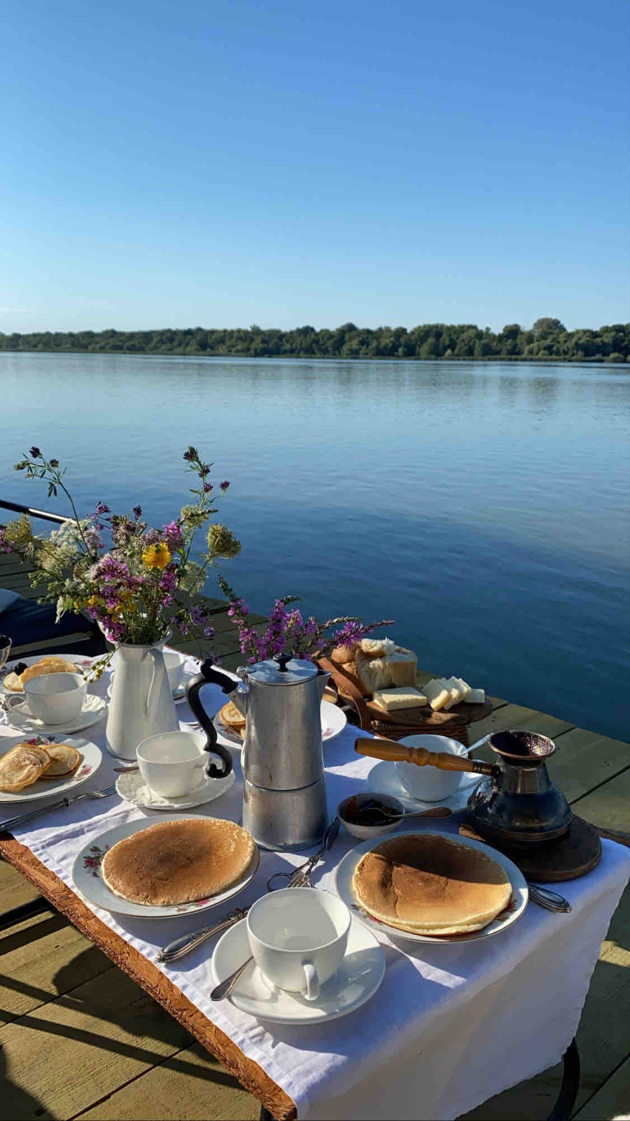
From the viewpoint of this photo, the point at (535, 796) is 45.9 in away.
Between the white ceramic saucer near (290, 1003) and the large pancake on plate near (430, 884), the nearer to the camera turns out to be the white ceramic saucer.
The camera sees the floral patterned plate near (407, 936) at a depth of 39.7 in.
In camera coordinates, the empty cup and saucer near (299, 957) has a depth of 35.9 in.
The real-world distance between the white ceramic saucer near (290, 1003) and the large pancake on plate near (430, 884) is approximately 8.3 in.
The distance of the empty cup and saucer near (299, 957) from the aluminum moka pot near (277, 747) is about 10.9 in.
